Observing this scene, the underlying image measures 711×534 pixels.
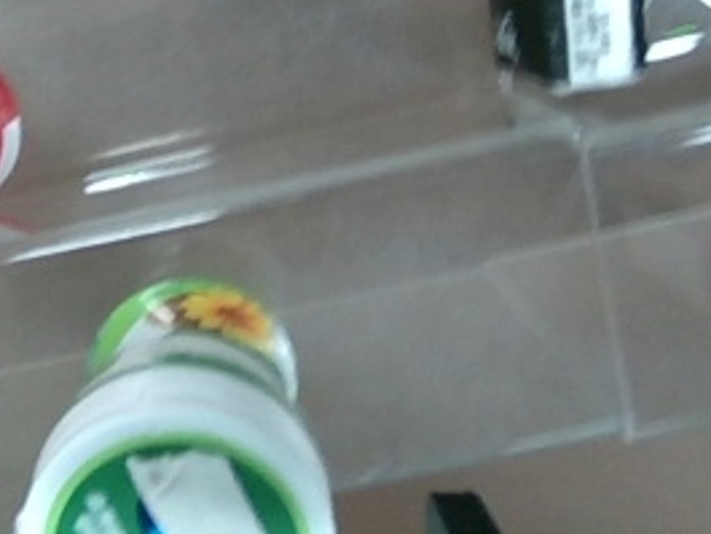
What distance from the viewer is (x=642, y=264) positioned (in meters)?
0.268

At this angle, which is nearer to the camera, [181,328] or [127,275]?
[181,328]

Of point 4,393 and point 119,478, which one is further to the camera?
point 4,393

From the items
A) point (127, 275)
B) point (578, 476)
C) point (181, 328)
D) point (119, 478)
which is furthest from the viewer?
point (578, 476)

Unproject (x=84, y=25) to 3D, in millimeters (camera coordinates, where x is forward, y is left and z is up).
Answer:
(370, 101, 90)

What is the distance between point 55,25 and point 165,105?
2.01 inches

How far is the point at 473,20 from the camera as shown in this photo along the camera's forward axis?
1.264ft

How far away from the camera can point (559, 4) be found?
25.3 cm

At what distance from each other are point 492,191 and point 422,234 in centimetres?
2.0

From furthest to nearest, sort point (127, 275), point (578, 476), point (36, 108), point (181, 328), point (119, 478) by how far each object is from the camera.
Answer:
point (578, 476) > point (36, 108) > point (127, 275) > point (181, 328) > point (119, 478)

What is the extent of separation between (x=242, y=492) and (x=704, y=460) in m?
0.316

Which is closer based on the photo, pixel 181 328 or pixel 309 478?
pixel 309 478

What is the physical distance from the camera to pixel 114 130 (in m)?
0.378

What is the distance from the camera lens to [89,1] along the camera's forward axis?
0.368 meters

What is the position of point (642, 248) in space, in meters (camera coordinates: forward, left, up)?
(0.267, -0.069, 0.005)

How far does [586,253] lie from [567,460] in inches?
7.74

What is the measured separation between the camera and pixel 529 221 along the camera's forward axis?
26.3 centimetres

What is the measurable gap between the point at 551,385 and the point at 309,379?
60mm

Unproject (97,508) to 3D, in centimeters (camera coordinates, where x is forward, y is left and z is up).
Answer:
(17.4, 4.3, -4.0)

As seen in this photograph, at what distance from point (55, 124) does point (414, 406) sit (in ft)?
0.599

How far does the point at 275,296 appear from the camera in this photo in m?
0.261

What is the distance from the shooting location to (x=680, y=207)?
26.5 centimetres

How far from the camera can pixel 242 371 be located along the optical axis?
19.8 cm
